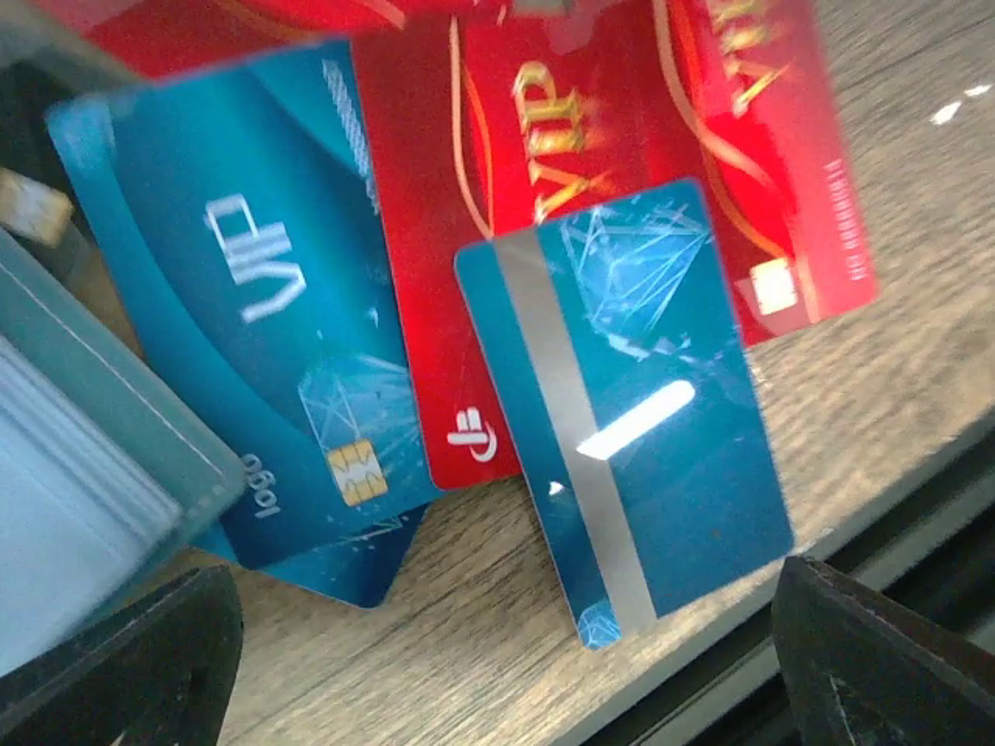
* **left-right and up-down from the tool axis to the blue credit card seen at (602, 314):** 1.9 cm to the right, 3.2 cm up
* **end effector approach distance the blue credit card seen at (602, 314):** 4.5 cm
